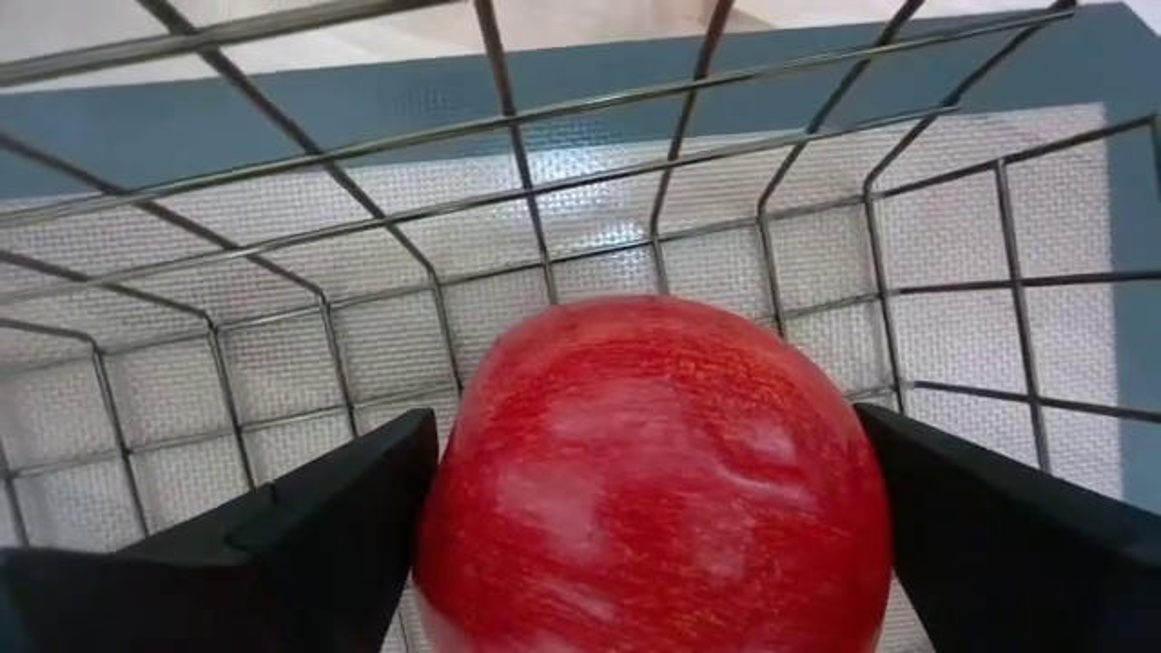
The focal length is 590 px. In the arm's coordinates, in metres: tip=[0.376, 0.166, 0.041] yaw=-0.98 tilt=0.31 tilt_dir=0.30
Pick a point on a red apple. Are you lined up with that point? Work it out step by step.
Red apple: at (655, 514)
Going straight down, the gripper lands at: (640, 434)
Error right in the picture ≈ -0.005 m, ignoring height (the point only appears right of the landing spot because of the viewpoint)
Error up in the picture ≈ -0.002 m
Picture right, in the arm's axes = (cos(yaw), sin(yaw)) = (cos(-0.98), sin(-0.98)) = (0.557, -0.830)
Picture up, in the arm's axes = (-sin(yaw), cos(yaw)) = (0.830, 0.557)
Move = error right · picture right + error up · picture up = -0.005 · (0.557, -0.830) + (-0.002) · (0.830, 0.557) = (-0.004, 0.003) m
Target = tip + move = (0.376, 0.166) + (-0.004, 0.003) = (0.372, 0.169) m
Distance to move = √((-0.004)² + 0.003²) = 0.005 m
Lined up (within 0.02 m)? 0.005 < 0.02, so yes
